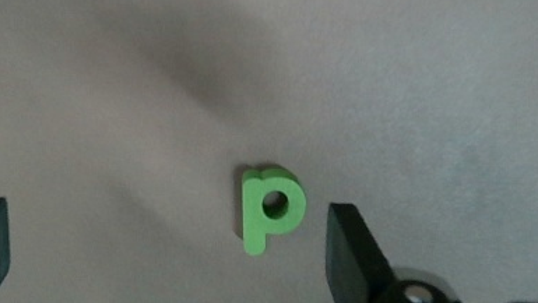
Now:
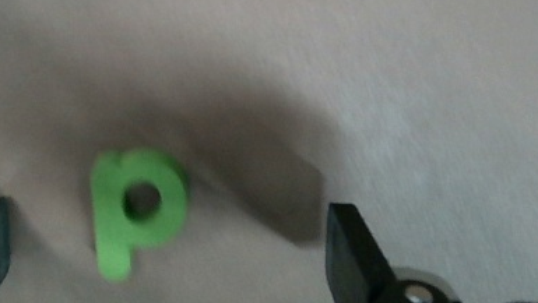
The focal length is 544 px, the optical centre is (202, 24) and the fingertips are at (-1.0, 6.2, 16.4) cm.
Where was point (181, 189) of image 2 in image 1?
[303, 197]
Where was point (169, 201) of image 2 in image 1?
[294, 205]
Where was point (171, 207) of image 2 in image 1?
[294, 208]
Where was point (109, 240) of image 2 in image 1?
[252, 230]
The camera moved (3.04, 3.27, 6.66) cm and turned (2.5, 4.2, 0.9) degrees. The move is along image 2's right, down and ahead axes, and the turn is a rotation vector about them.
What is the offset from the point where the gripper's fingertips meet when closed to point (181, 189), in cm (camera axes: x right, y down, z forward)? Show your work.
Match in image 1: (303, 197)
Lens distortion: small
Without the rotation = (303, 197) rotated by (-2.5, -4.2, -0.9) degrees = (266, 220)
Shift in x = 266 - 181 = 85 px
Pixels from centre = 266 - 202 = 64 px
Depth = (focal length · move right - pixels from centre · move ahead) / shift = (544 · 3.04 - 64 · 6.66) / 85 = (1653.76 - 426.24) / 85 = 1227.52 / 85 = 14.4 cm
Right of the camera = (x - centre x) · depth / focal length = (181 - 202) · 14.4 / 544 = -0.6 cm
Down from the camera = (y - centre y) · depth / focal length = (189 - 24) · 14.4 / 544 = 4.4 cm
From the fingertips = (right, down, depth) - fingertips = (-0.6, 4.4, 14.4) - (-1.0, 6.2, 16.4) = (0.4, -1.8, -2.0) cm
Would closing now pinch that exact spot? no
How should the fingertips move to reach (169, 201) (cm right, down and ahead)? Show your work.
Match in image 1: (294, 205)
Lens distortion: small
Without the rotation = (294, 205) rotated by (-2.5, -4.2, -0.9) degrees = (258, 229)
Shift in x = 258 - 169 = 89 px
Pixels from centre = 258 - 202 = 56 px
Depth = (focal length · move right - pixels from centre · move ahead) / shift = (544 · 3.04 - 56 · 6.66) / 89 = (1653.76 - 372.96) / 89 = 1280.8 / 89 = 14.4 cm
Right of the camera = (x - centre x) · depth / focal length = (169 - 202) · 14.4 / 544 = -0.9 cm
Down from the camera = (y - centre y) · depth / focal length = (201 - 24) · 14.4 / 544 = 4.7 cm
From the fingertips = (right, down, depth) - fingertips = (-0.9, 4.7, 14.4) - (-1.0, 6.2, 16.4) = (0.1, -1.5, -2.0) cm
Would closing now pinch that exact spot? maybe
